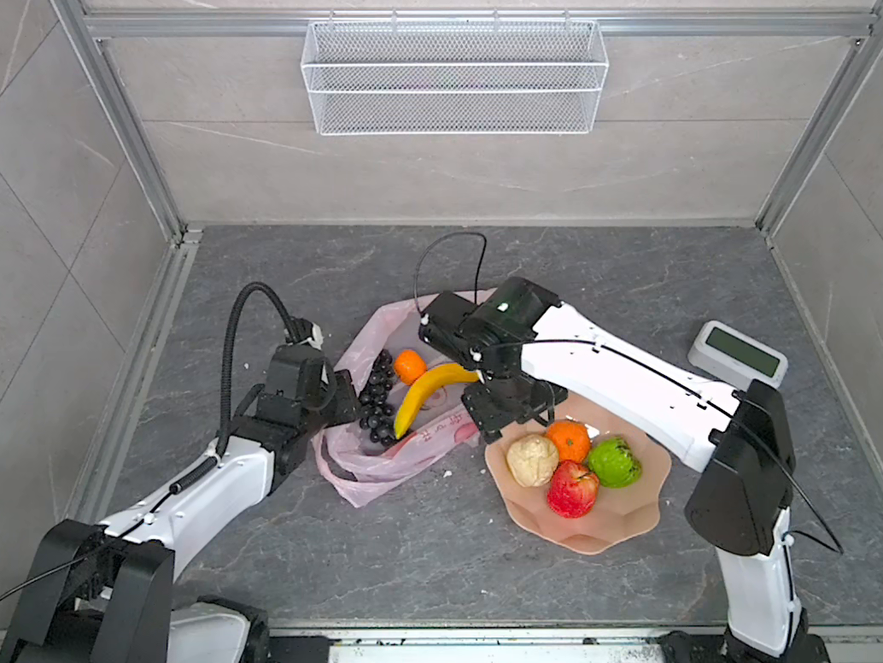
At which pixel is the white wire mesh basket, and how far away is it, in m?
(358, 83), 0.901 m
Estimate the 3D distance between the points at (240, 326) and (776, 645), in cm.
63.4
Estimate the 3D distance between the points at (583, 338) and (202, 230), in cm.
93.1
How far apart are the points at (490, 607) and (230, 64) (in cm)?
89.5
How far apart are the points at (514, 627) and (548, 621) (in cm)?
4.4
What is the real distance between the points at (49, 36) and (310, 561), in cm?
82.4
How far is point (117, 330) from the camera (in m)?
1.061
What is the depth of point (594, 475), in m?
0.845
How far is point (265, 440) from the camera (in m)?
0.629
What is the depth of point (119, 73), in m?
1.015
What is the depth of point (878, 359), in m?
0.982
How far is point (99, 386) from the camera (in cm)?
104.1
